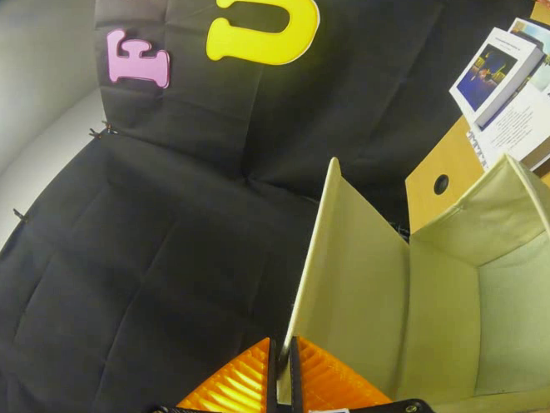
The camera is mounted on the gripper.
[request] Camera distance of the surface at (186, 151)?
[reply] 1.097 metres
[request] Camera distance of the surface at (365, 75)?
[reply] 0.625 metres
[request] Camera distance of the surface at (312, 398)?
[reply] 0.075 metres
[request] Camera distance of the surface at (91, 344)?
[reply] 0.603 metres
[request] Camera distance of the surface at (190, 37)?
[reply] 0.657 metres
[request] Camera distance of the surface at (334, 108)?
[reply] 0.743 metres
